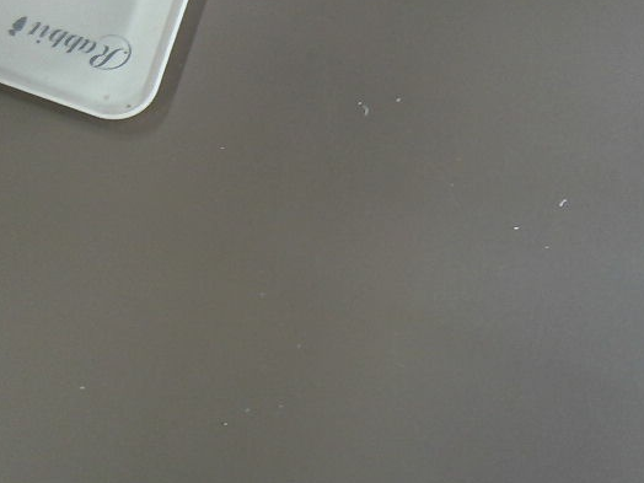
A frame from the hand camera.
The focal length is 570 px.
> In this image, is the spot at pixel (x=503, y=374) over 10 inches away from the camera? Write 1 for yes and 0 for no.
1
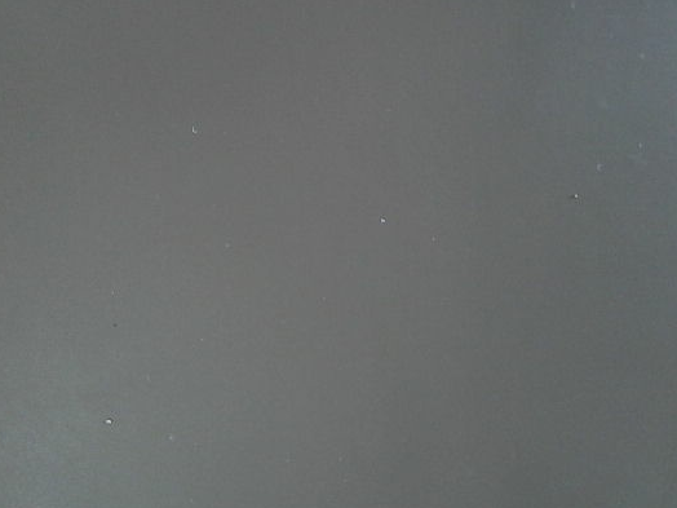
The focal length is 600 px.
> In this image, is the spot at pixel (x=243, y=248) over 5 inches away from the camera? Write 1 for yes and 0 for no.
1
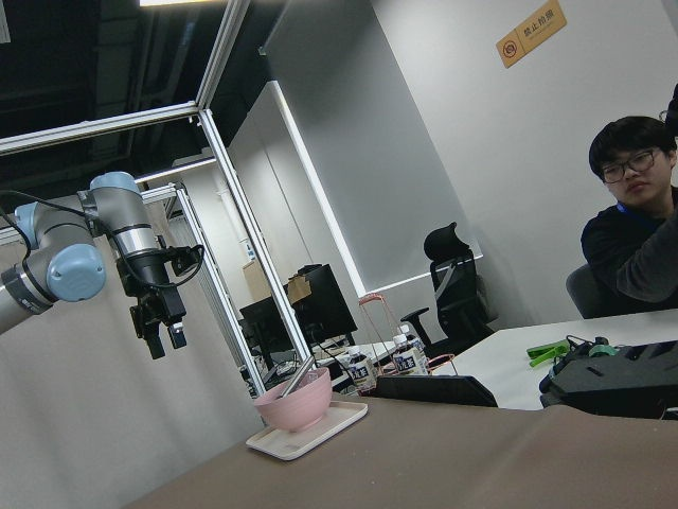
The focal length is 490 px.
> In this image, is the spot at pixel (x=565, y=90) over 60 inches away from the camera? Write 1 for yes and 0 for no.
1
